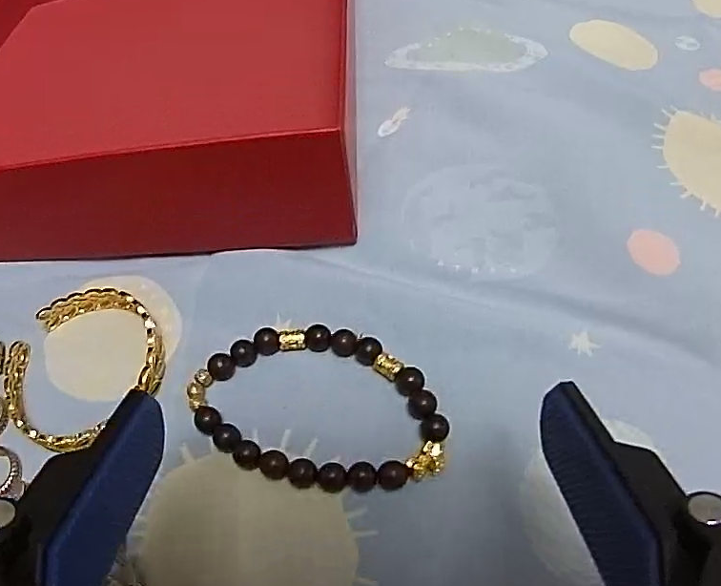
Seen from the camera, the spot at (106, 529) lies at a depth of 8.5 centimeters.
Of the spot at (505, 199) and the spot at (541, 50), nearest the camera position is the spot at (505, 199).
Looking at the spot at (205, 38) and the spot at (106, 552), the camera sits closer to the spot at (106, 552).
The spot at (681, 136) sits 21.7 centimeters from the camera.
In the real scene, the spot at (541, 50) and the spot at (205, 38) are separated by 17.2 centimeters, point to point.
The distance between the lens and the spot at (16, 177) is 16.4 centimeters.
